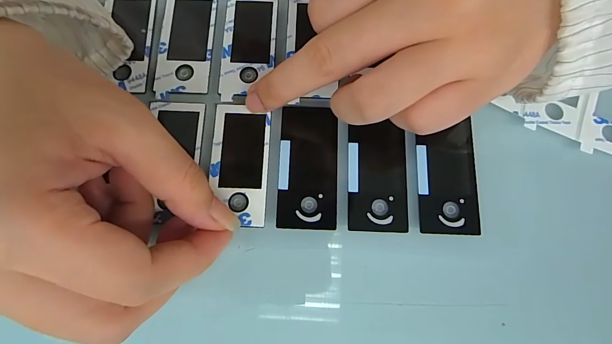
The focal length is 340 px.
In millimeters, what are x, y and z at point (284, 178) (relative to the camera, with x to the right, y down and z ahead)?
(-10, 3, 159)

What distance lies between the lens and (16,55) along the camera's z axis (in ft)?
0.347

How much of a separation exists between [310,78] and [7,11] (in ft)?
0.335

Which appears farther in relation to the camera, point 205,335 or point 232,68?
point 205,335

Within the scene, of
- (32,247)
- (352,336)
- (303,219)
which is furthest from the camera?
(352,336)

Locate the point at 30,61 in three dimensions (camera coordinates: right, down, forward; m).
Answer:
(-0.088, -0.035, 0.107)

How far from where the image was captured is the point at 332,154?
0.532 ft

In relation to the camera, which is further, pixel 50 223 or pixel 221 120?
pixel 221 120

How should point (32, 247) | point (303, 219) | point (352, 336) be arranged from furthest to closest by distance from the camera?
point (352, 336) → point (303, 219) → point (32, 247)

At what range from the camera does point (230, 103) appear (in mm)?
168

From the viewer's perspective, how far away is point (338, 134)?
0.164 meters

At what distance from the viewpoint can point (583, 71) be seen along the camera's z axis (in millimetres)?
118

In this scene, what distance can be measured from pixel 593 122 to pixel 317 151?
13.8 cm

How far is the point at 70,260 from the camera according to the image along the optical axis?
0.307ft

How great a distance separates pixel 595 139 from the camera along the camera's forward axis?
0.536 ft

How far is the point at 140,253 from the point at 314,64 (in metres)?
0.090

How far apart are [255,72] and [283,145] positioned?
42mm

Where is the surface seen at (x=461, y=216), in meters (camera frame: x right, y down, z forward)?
(0.071, 0.020, 0.155)

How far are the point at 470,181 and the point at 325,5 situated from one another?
0.102 metres

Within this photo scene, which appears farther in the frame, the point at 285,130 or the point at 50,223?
the point at 285,130

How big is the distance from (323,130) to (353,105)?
50 mm

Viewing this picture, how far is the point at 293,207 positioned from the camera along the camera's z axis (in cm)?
15.6

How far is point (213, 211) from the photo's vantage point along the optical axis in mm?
137
